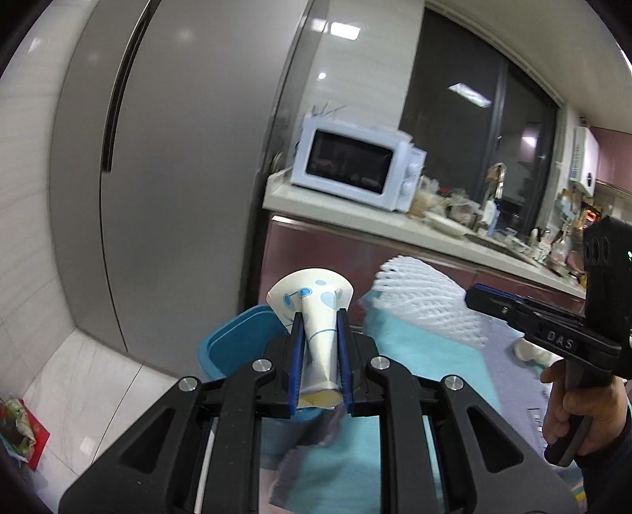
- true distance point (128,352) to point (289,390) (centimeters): 125.4
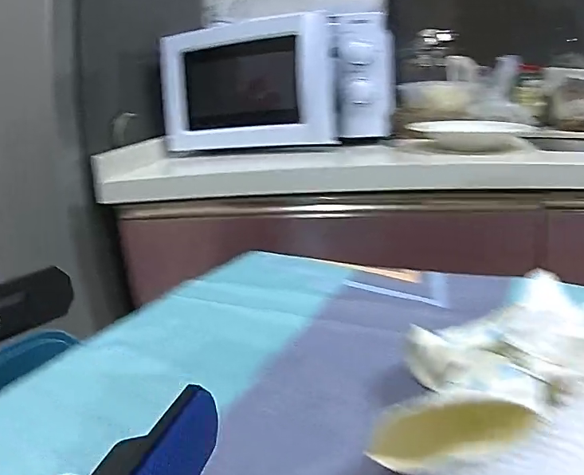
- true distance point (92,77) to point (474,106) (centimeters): 80.0
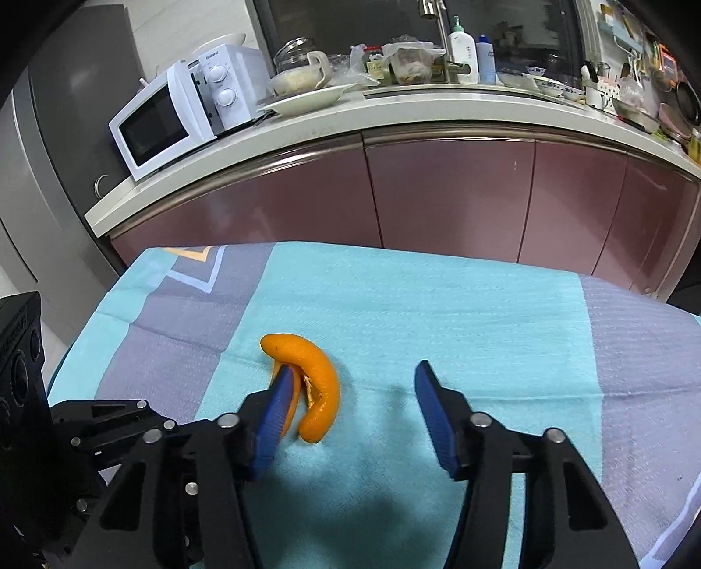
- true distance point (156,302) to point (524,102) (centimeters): 68.6
